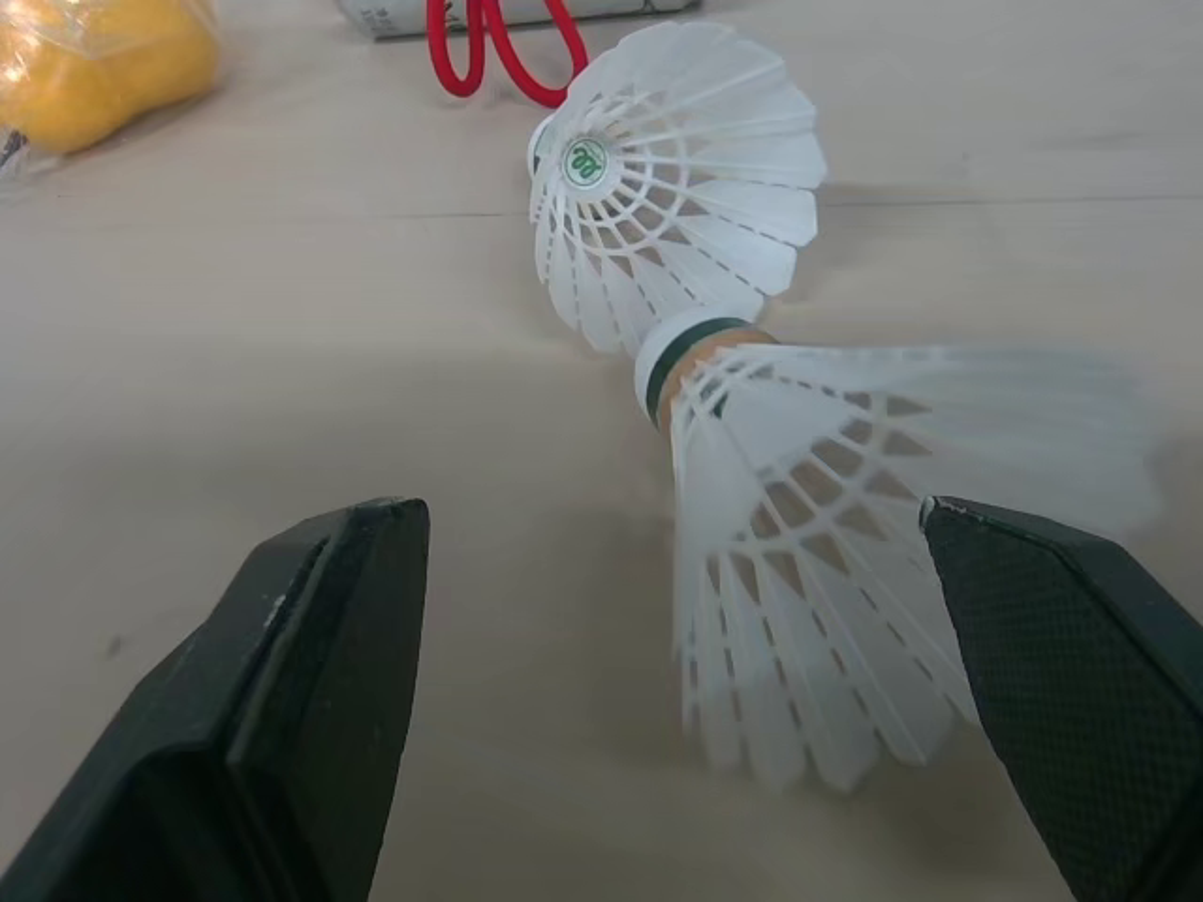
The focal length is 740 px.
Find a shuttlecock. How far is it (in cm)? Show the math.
Position in the image: (679, 168)
Edge pixels: (535, 223), (814, 139)
Size in pixels = √((814 - 535)² + (223 - 139)²) = 291 px
True size ≈ 6.6 cm
Distance = focal length × true size / size in pixels = 740 × 6.6 / 291 = 16.8 cm
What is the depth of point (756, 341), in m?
0.135
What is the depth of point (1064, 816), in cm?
7.1
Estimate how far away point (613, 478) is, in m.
0.141
